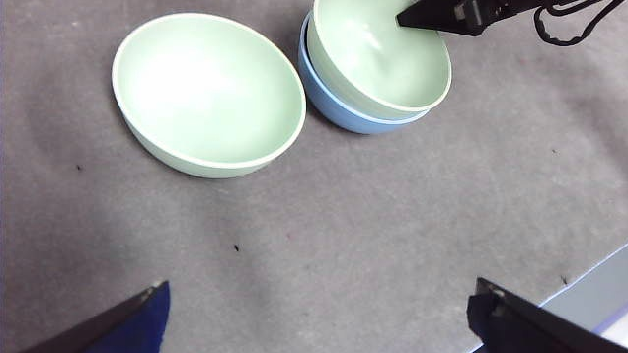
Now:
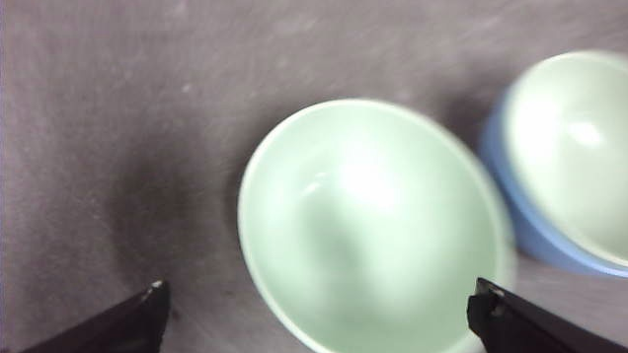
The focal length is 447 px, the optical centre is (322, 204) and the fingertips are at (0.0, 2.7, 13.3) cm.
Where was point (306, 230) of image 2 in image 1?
[170, 109]
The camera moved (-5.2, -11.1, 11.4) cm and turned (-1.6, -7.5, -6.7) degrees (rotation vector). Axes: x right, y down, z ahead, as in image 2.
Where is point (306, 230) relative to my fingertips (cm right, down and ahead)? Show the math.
Match in image 1: (170, 109)
Lens distortion: small
Corrected for the turn = (170, 109) rotated by (1.6, 7.5, 6.7) degrees = (244, 86)
Parallax in y = 86 - 230 = -144 px
Pixels from centre = 86 - 204 = -118 px
Depth = (focal length · move down - pixels from centre · move ahead) / parallax = (447 · (-11.1) - (-118) · 11.4) / (-144) = (-4961.7 - (-1345.2)) / (-144) = -3616.5 / (-144) = 25.1 cm
Right of the camera = (x - centre x) · depth / focal length = (306 - 322) · 25.1 / 447 = -0.9 cm
Down from the camera = (y - centre y) · depth / focal length = (230 - 204) · 25.1 / 447 = 1.5 cm
Offset = (right, down, depth) - fingertips = (-0.9, 1.5, 25.1) - (0.0, 2.7, 13.3) = (-0.9, -1.2, 11.8) cm
Would the fingertips close on that exact spot? no
